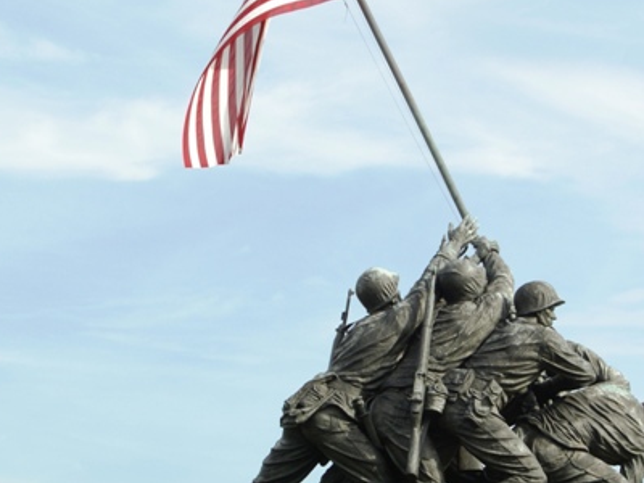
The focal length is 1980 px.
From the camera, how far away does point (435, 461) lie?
21505 mm

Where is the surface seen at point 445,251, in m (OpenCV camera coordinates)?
(1.43, 0.12, 22.91)

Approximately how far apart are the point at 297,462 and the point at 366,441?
39.6 inches

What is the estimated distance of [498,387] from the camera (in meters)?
21.6

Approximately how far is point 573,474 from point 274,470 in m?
3.39

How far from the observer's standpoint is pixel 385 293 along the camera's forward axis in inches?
883

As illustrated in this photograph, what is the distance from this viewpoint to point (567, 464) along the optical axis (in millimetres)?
21995

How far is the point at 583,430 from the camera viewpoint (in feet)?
72.6

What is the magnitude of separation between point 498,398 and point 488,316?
39.1 inches

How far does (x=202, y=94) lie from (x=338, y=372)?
3.79 meters

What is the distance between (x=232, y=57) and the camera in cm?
2327

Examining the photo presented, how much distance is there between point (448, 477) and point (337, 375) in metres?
1.75

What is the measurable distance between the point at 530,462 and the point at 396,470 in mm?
1512

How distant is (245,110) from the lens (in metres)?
23.4

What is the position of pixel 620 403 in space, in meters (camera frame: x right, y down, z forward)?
(3.40, 1.84, 22.32)

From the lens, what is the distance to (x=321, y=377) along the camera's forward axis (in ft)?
72.4

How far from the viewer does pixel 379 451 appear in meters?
21.7

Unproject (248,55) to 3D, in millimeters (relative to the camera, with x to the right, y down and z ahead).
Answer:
(-853, -2169, 23268)
